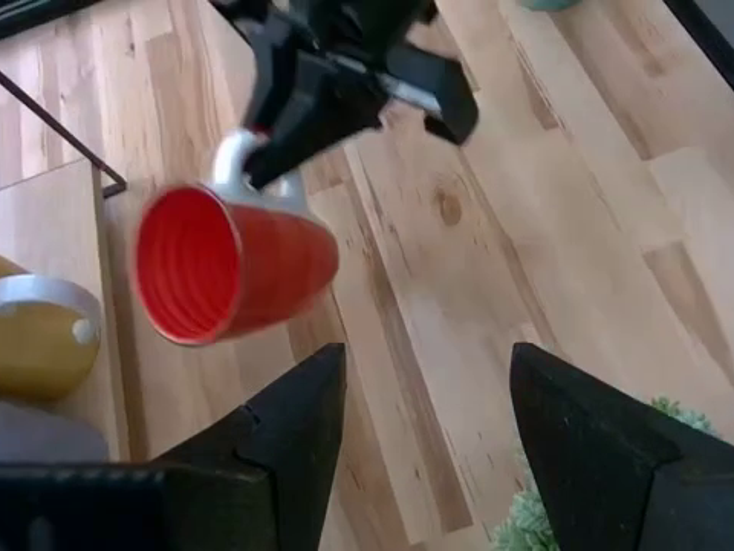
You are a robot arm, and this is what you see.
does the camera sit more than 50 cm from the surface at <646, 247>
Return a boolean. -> false
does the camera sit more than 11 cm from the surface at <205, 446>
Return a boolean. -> false
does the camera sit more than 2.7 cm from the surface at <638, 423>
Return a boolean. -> true
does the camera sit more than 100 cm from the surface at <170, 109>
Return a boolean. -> false
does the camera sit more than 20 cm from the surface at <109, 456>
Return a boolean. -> true
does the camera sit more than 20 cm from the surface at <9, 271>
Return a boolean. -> true
